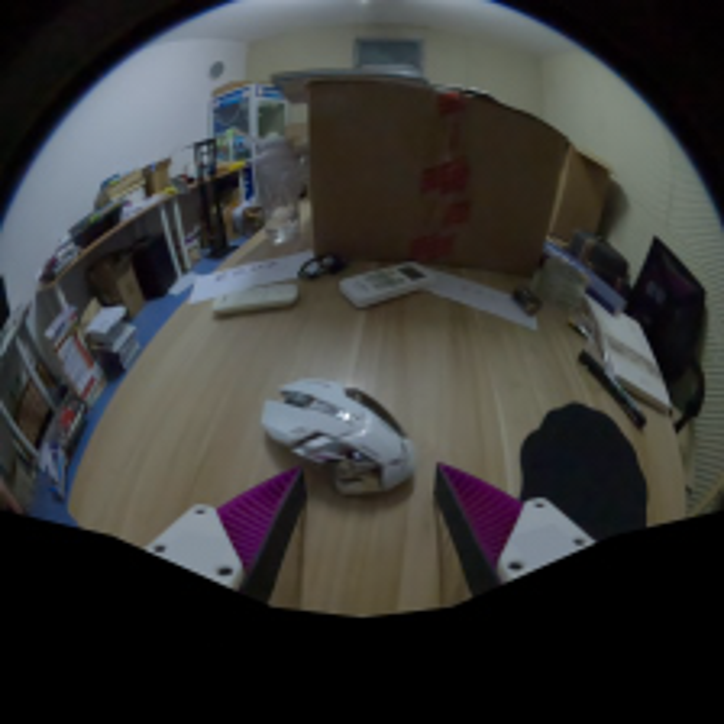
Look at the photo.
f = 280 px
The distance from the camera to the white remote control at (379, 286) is 36.2 centimetres.
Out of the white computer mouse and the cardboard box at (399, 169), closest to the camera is the white computer mouse.
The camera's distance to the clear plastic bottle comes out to 41.0 centimetres.
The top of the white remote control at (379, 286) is 1.9 centimetres above the work surface.
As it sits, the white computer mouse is 4.2 centimetres tall.
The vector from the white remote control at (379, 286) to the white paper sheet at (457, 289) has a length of 12.4 centimetres.
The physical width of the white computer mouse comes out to 5.5 centimetres.
